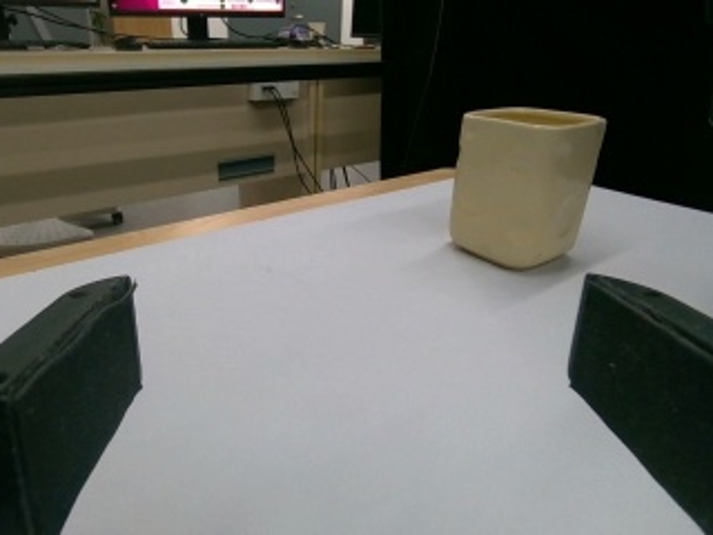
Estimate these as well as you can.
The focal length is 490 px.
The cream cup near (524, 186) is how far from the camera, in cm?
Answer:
34.0
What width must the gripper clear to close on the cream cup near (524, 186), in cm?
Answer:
9.5
